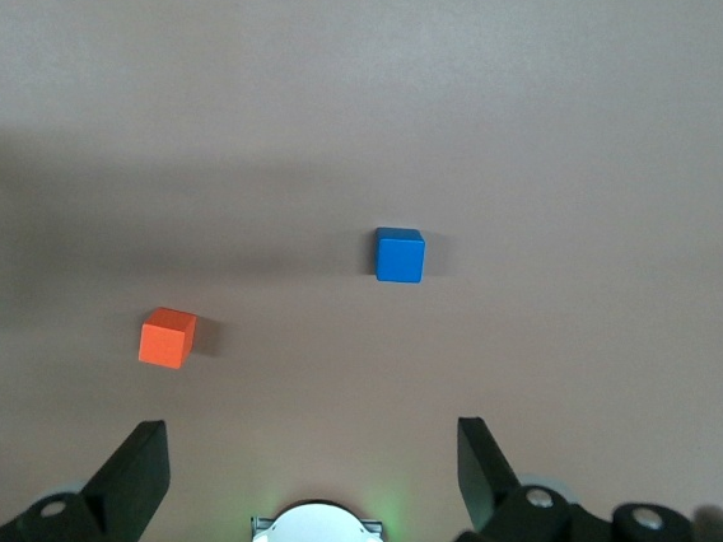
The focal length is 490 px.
Query: Teleop here, how wide is the blue block so I can set the jaws in meters? Answer in JSON.
Result: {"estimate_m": 0.055}
Query: Range to the blue block in meters? Answer in JSON.
Result: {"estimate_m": 0.533}
Query: Taking depth into account, what's the distance between the blue block at [400, 255] and the orange-red cube at [167, 339] in meters? Answer in JSON.
Result: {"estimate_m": 0.283}
